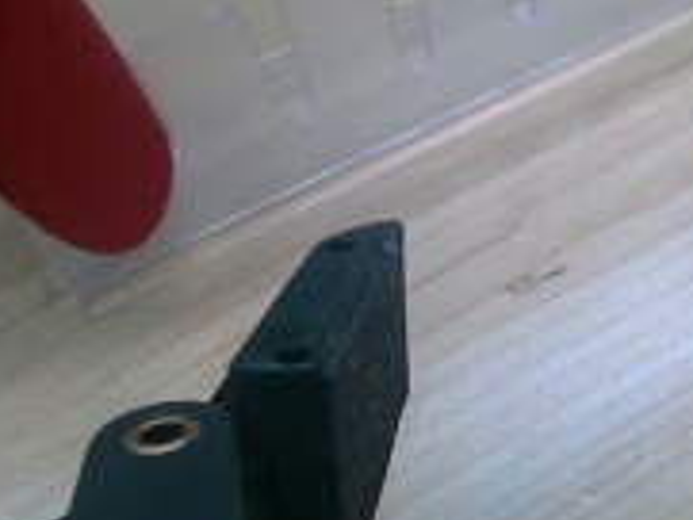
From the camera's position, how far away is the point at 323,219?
31.4cm

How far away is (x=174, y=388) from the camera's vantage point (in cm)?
27.4

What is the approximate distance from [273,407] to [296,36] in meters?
0.219

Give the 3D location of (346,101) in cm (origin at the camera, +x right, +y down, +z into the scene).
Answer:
(0.1, -5.8, 30.7)

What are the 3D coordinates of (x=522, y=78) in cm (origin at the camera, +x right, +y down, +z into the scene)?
(7.3, -7.6, 34.0)

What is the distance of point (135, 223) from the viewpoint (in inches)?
10.41

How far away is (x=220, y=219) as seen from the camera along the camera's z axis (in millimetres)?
315

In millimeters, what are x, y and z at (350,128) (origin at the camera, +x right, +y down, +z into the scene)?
(2, -49, 316)

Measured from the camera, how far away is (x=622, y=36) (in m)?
0.350

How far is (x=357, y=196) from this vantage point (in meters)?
0.318

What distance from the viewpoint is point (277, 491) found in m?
0.083

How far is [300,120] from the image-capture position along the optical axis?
30.4cm

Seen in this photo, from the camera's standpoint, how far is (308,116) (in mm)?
303
